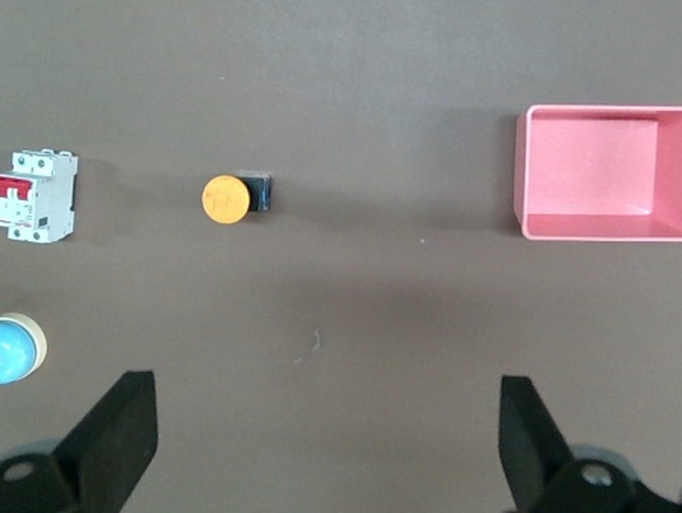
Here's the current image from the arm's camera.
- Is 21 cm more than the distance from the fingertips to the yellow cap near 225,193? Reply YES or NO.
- NO
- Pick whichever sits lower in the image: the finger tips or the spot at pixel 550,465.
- the spot at pixel 550,465
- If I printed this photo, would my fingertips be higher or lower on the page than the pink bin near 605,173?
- lower
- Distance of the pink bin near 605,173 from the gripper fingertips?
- 43.9 cm
